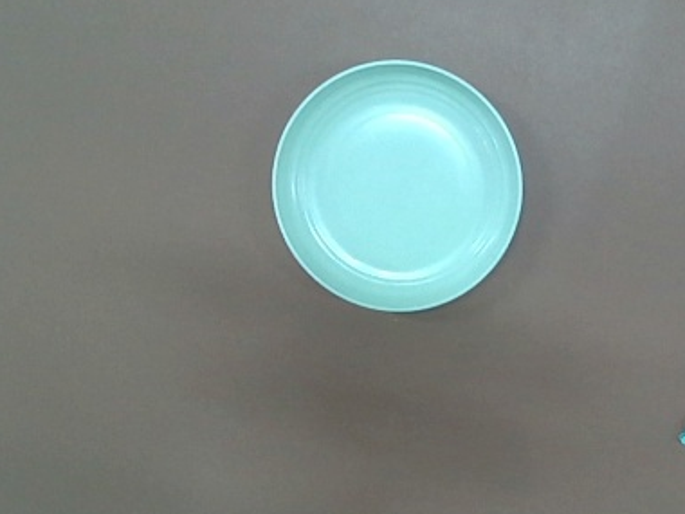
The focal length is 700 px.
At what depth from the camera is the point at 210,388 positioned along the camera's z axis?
63.6 centimetres

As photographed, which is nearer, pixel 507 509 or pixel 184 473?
pixel 507 509

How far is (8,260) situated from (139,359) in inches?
5.55

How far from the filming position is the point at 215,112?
59.2 cm

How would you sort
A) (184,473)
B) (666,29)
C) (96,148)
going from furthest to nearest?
(184,473)
(96,148)
(666,29)

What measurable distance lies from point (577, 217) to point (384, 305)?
0.572ft

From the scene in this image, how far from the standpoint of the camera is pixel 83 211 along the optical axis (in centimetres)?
62.6

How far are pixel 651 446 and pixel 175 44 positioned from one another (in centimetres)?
52.5

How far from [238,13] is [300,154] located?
0.402 ft

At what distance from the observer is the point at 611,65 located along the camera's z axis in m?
0.53

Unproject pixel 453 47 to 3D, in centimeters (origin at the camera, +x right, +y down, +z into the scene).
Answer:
(8.8, -16.6, 55.2)

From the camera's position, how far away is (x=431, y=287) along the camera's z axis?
56.9cm

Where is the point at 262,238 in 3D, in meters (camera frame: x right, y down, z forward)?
(-0.066, -0.015, 0.604)

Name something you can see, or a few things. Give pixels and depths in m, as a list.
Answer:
- green plate (397,186): 0.570 m

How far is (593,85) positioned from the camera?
538 millimetres

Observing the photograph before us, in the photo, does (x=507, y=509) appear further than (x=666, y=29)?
Yes

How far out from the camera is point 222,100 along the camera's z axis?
0.59m

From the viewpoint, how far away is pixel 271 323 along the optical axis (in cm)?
61.6
